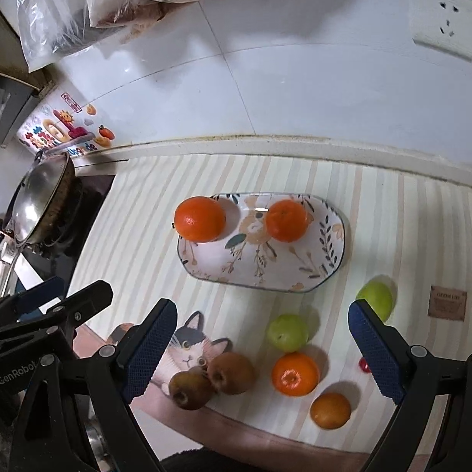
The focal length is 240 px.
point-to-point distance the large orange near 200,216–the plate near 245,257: 9.7cm
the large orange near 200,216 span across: 8.2cm
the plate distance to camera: 38.0cm
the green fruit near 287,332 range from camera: 27.1cm
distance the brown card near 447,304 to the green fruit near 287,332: 25.4cm
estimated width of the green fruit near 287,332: 4.9cm
